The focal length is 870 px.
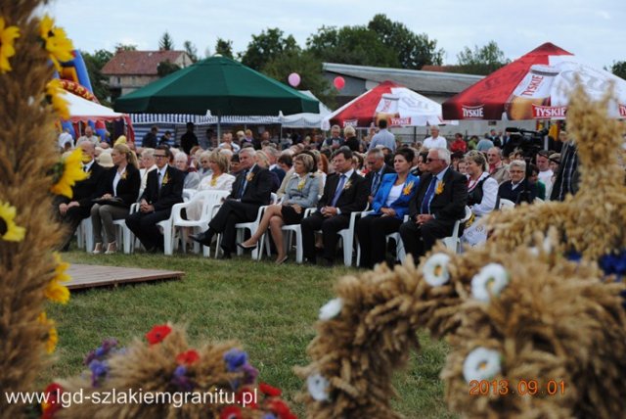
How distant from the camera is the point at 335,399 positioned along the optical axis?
3.12m

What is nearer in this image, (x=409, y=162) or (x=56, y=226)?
(x=56, y=226)

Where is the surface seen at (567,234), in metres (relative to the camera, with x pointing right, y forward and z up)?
(0.88, 3.00, -0.09)

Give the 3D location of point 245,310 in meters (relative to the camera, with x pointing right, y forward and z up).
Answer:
(-0.64, 8.31, -0.97)

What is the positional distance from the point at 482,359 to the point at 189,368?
1.23m

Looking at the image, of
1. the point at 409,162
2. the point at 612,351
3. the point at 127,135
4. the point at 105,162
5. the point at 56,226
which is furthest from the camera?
the point at 127,135

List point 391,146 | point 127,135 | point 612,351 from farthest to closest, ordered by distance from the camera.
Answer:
point 127,135, point 391,146, point 612,351

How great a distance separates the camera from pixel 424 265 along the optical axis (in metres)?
3.00

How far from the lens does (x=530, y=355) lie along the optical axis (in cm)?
240

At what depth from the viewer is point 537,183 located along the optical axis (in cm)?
1184

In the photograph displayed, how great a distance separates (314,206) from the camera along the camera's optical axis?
12.6m

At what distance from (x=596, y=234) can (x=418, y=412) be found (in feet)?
8.45

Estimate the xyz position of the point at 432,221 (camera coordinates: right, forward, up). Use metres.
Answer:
(1.48, 10.77, -0.15)

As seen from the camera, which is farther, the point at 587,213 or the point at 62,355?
the point at 62,355

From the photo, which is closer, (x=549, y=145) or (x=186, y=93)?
(x=186, y=93)

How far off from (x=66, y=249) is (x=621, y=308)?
1240 cm

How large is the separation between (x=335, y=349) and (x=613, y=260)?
989 millimetres

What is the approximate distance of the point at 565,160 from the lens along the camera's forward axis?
23.4 feet

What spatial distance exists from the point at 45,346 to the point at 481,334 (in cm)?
165

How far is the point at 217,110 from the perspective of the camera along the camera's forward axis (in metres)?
15.1

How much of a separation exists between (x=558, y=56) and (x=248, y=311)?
763cm

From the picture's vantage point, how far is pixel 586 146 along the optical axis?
9.62 feet

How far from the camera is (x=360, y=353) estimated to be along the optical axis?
9.99 ft
